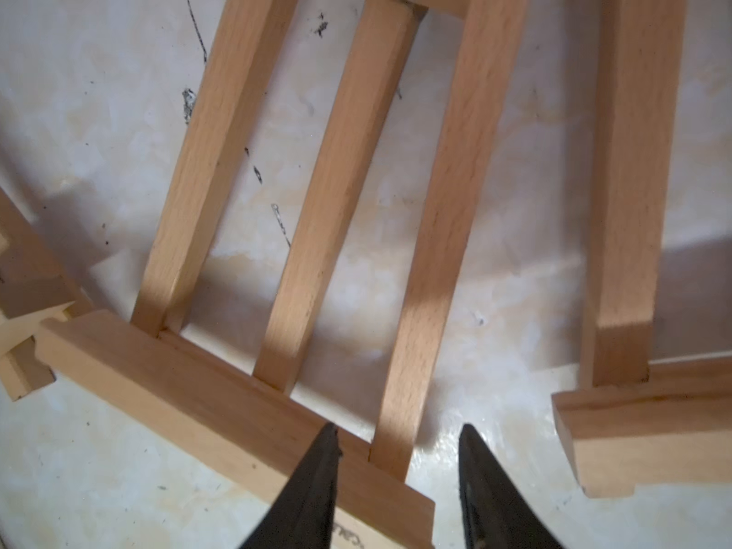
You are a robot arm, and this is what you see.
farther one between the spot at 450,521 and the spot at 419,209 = the spot at 450,521
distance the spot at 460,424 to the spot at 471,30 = 15.7 cm
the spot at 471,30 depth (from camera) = 10.0 cm
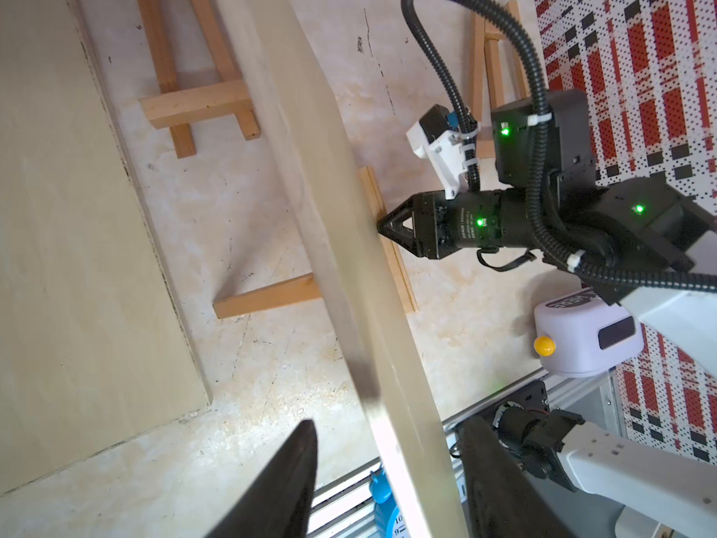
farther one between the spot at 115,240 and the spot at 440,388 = the spot at 440,388
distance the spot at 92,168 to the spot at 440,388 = 50.9 cm
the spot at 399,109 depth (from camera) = 45.6 cm
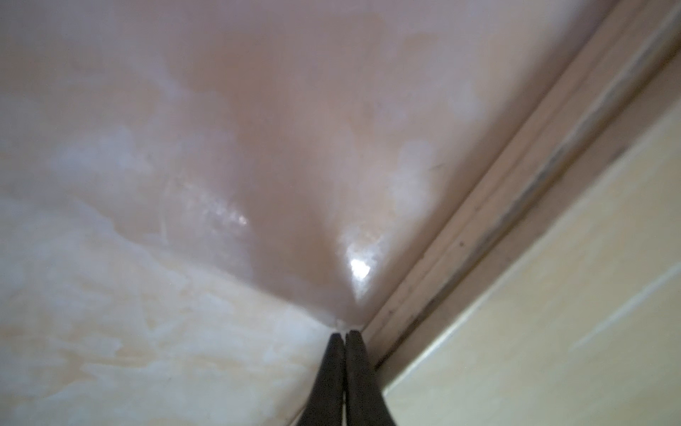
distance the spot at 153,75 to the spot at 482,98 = 8.0 cm
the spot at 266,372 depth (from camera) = 10.8 cm
